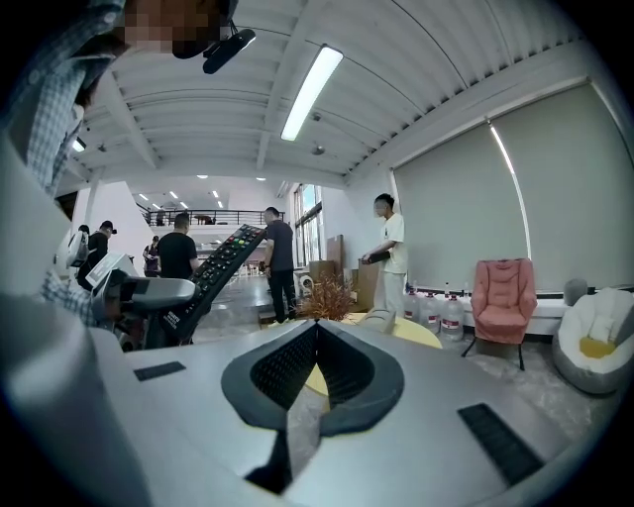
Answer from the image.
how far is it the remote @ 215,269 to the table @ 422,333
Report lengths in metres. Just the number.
0.71
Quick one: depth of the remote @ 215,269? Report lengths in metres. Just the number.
0.17
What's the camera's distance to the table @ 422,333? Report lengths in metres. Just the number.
0.49
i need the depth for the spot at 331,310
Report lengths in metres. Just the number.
0.48
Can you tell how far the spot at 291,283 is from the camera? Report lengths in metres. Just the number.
2.16
